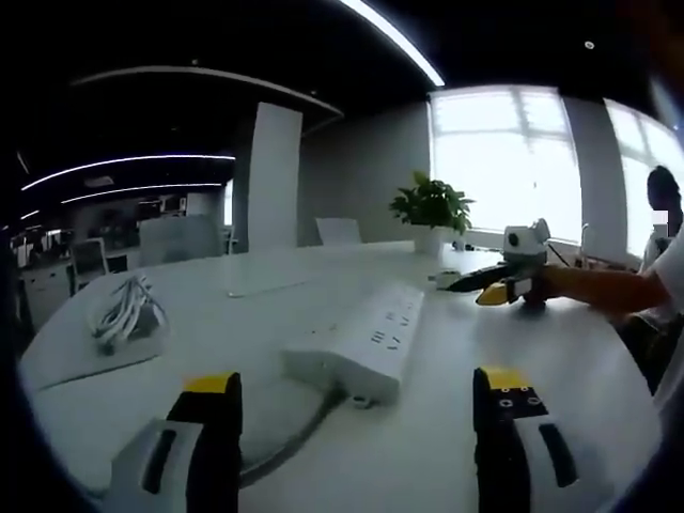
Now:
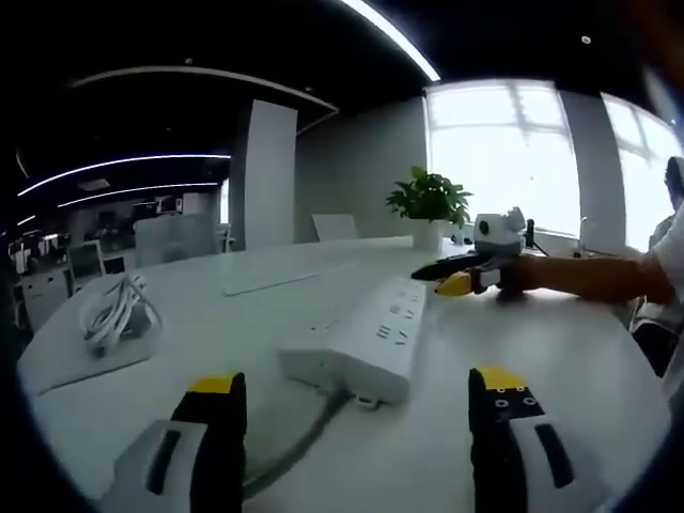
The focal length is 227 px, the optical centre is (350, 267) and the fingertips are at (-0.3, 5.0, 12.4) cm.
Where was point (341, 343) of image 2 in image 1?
[339, 346]
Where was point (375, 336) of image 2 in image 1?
[370, 340]
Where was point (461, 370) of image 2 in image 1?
[455, 374]
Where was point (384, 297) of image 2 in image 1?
[381, 303]
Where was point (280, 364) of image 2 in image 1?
[281, 364]
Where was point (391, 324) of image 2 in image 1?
[385, 329]
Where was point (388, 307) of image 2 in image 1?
[384, 313]
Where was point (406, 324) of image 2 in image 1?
[400, 330]
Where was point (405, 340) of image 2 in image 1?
[398, 345]
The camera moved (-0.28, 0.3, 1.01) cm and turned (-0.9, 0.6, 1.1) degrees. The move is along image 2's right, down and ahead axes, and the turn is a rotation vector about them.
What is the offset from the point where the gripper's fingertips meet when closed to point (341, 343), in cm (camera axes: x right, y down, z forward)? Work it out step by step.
Same point in image 1: (339, 346)
Lens distortion: small
Corrected for the turn = (339, 346) rotated by (0.9, -0.6, -1.1) degrees = (338, 342)
Disparity in x = 338 - 341 = -3 px, too small to triangulate
Estimated depth: about 13.2 cm
Right of the camera: about -0.5 cm
Down from the camera: about 4.6 cm
Offset = (right, down, depth) - fingertips = (-0.5, 4.6, 13.2) - (-0.3, 5.0, 12.4) = (-0.2, -0.4, 0.8) cm
If I closed now, would that point be between the fingertips? maybe
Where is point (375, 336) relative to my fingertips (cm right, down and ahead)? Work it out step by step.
Same point in image 1: (370, 340)
Lens distortion: small
Corrected for the turn = (370, 340) rotated by (0.9, -0.6, -1.1) degrees = (369, 336)
Disparity in x = 369 - 375 = -6 px, too small to triangulate
Estimated depth: about 14.7 cm
Right of the camera: about 1.7 cm
Down from the camera: about 4.6 cm
Offset = (right, down, depth) - fingertips = (1.7, 4.6, 14.7) - (-0.3, 5.0, 12.4) = (2.0, -0.4, 2.3) cm
If I closed now, would that point be between the fingertips? no
